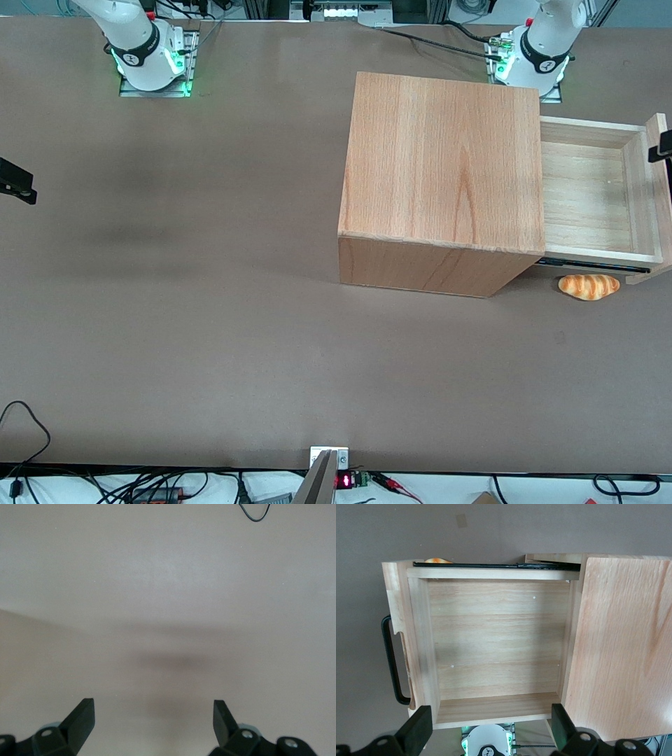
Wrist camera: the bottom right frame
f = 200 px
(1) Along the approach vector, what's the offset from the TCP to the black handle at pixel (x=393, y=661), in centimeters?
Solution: 17.4
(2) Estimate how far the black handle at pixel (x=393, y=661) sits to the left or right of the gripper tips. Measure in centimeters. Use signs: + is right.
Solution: -17.3
